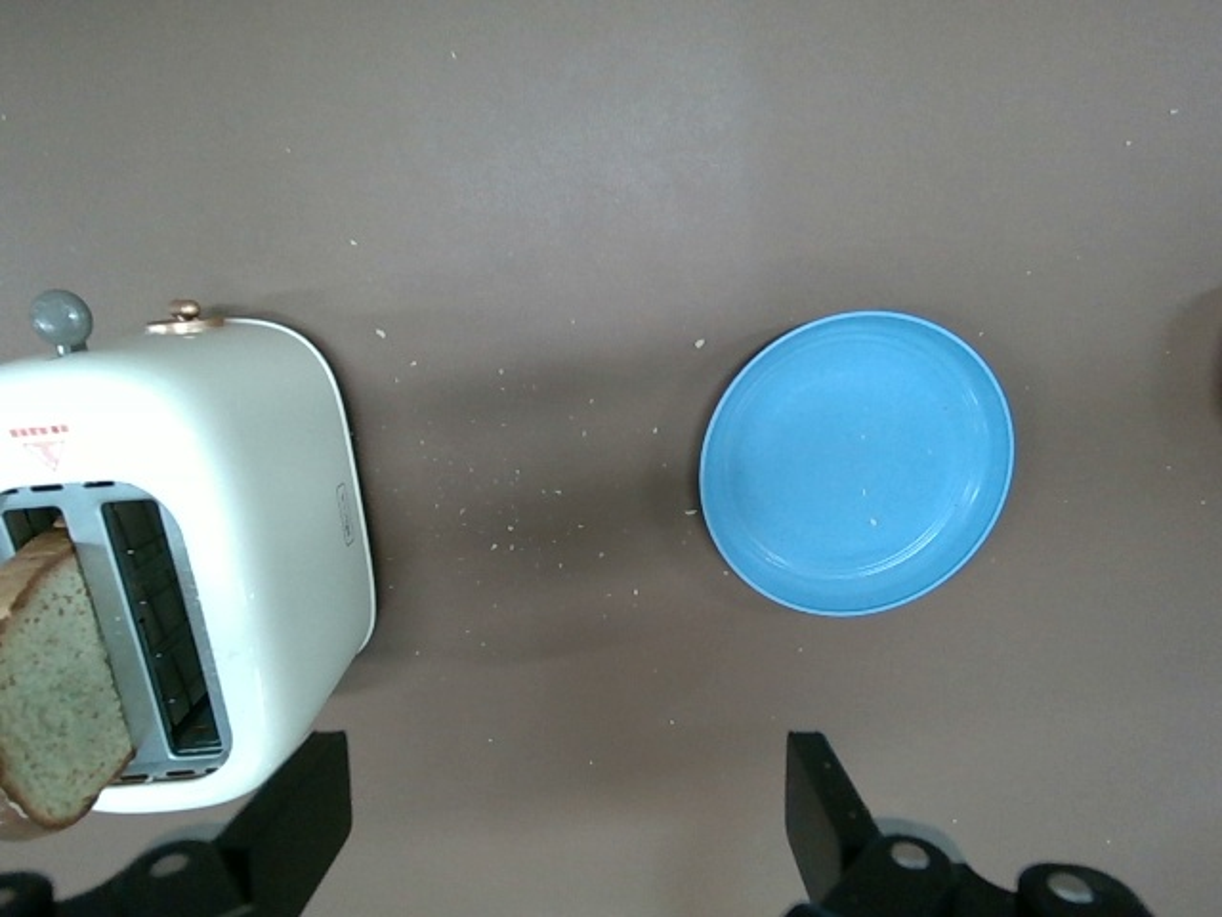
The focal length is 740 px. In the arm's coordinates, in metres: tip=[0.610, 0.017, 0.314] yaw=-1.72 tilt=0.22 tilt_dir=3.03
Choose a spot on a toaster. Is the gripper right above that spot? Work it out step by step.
Toaster: pixel (188, 444)
Spot straight below the gripper: (594, 411)
Error right in the picture ≈ -0.170 m
Error up in the picture ≈ 0.027 m, after correcting for the viewing angle (in raw pixels, the point is below the landing spot)
Picture right, in the arm's axes = (cos(yaw), sin(yaw)) = (cos(-1.72), sin(-1.72)) = (-0.149, -0.989)
Picture up, in the arm's axes = (-sin(yaw), cos(yaw)) = (0.989, -0.149)
Move = error right · picture right + error up · picture up = -0.170 · (-0.149, -0.989) + 0.027 · (0.989, -0.149) = (0.052, 0.164) m
Target = tip + move = (0.610, 0.017) + (0.052, 0.164) = (0.662, 0.181) m
Distance to move = √(0.052² + 0.164²) = 0.172 m
Lined up (within 0.02 m)? 0.172 ≥ 0.02, so no
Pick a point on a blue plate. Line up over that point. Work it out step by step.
Blue plate: pixel (860, 453)
Spot straight below the gripper: (594, 411)
Error right in the picture ≈ 0.171 m
Error up in the picture ≈ -0.031 m
Picture right, in the arm's axes = (cos(yaw), sin(yaw)) = (cos(-1.72), sin(-1.72)) = (-0.149, -0.989)
Picture up, in the arm's axes = (-sin(yaw), cos(yaw)) = (0.989, -0.149)
Move = error right · picture right + error up · picture up = 0.171 · (-0.149, -0.989) + (-0.031) · (0.989, -0.149) = (-0.056, -0.165) m
Target = tip + move = (0.610, 0.017) + (-0.056, -0.165) = (0.554, -0.148) m
Distance to move = √((-0.056)² + (-0.165)²) = 0.174 m
Lined up already (within 0.02 m)? 0.174 ≥ 0.02, so no
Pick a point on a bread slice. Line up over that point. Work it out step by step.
Bread slice: pixel (65, 744)
Spot straight below the gripper: (594, 411)
Error right in the picture ≈ -0.220 m
Error up in the picture ≈ -0.090 m
Picture right, in the arm's axes = (cos(yaw), sin(yaw)) = (cos(-1.72), sin(-1.72)) = (-0.149, -0.989)
Picture up, in the arm's axes = (-sin(yaw), cos(yaw)) = (0.989, -0.149)
Move = error right · picture right + error up · picture up = -0.220 · (-0.149, -0.989) + (-0.090) · (0.989, -0.149) = (-0.056, 0.231) m
Target = tip + move = (0.610, 0.017) + (-0.056, 0.231) = (0.554, 0.248) m
Distance to move = √((-0.056)² + 0.231²) = 0.238 m
Lined up already (within 0.02 m)? 0.238 ≥ 0.02, so no
